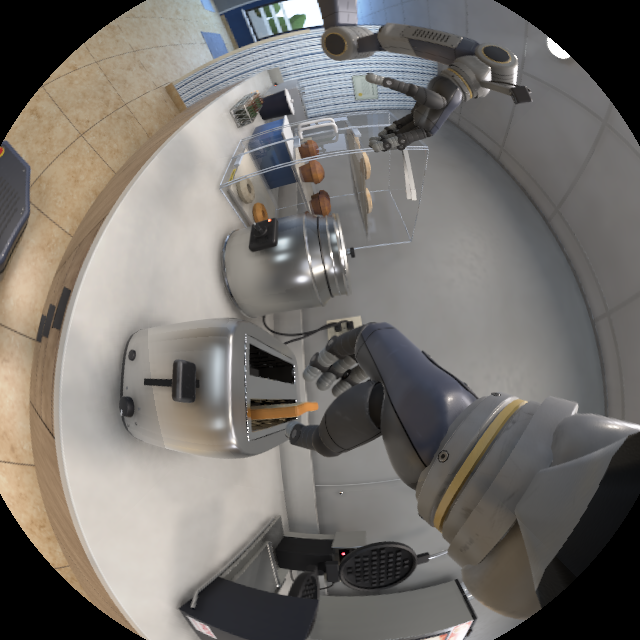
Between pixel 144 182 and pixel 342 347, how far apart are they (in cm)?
39.2

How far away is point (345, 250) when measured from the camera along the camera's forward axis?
1.493ft

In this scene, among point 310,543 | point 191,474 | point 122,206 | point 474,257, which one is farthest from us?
point 474,257

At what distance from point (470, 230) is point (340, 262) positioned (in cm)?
75.9

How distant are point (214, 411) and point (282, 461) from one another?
58.6cm

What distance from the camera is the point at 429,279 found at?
2.397 ft

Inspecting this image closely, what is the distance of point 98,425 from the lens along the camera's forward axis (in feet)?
0.44

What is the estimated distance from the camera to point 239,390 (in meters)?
0.18

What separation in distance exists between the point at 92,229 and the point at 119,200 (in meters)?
0.28

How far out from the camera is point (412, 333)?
26.82 inches

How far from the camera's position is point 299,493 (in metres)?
0.55

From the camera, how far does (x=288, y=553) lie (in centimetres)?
34.6

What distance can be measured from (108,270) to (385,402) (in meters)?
0.33

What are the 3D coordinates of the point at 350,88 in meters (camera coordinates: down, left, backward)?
(-2.093, -0.276, -1.172)

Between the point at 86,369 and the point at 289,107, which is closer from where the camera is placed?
the point at 86,369

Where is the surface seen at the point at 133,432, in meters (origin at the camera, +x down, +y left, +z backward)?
(0.130, 0.215, -0.164)

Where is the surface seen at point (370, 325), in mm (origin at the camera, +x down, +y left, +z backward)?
(3, -32, -135)

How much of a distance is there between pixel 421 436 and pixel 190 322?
0.729ft

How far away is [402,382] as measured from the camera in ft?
0.27

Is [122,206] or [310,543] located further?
[310,543]

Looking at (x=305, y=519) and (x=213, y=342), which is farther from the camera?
(x=305, y=519)

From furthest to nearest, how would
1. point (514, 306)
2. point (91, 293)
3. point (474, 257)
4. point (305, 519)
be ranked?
point (474, 257) > point (514, 306) > point (305, 519) > point (91, 293)

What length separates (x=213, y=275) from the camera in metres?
0.44
